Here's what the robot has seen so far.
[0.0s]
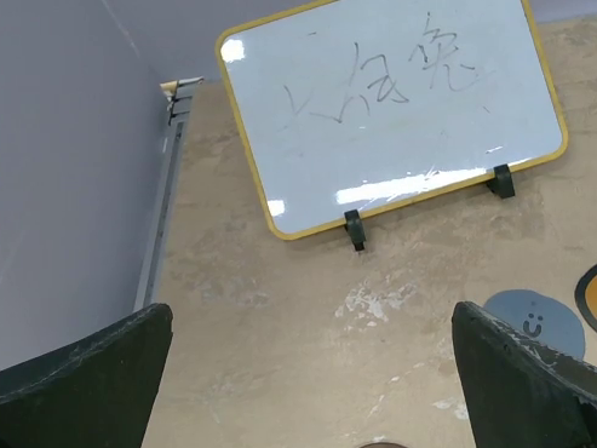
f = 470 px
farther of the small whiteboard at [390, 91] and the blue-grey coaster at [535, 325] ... the small whiteboard
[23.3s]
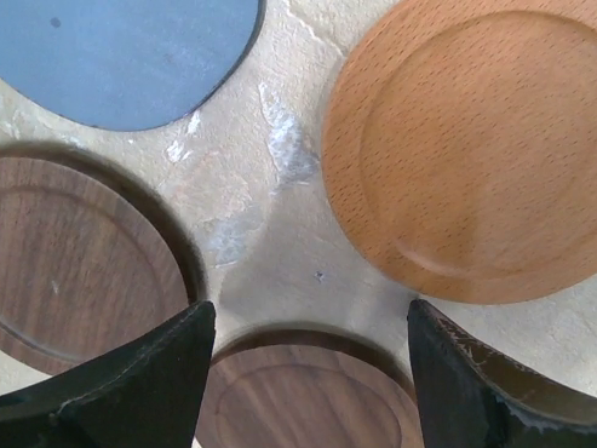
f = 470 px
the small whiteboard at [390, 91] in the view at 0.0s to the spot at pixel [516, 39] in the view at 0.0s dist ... 130 millimetres
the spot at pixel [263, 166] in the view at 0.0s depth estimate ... 459 millimetres
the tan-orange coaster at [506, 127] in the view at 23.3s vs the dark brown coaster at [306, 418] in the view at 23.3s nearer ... the tan-orange coaster
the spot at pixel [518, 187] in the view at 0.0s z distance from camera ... 452 millimetres
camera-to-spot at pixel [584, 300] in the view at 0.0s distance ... 377 millimetres
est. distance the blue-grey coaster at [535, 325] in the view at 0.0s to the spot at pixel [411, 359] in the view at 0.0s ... 109 millimetres
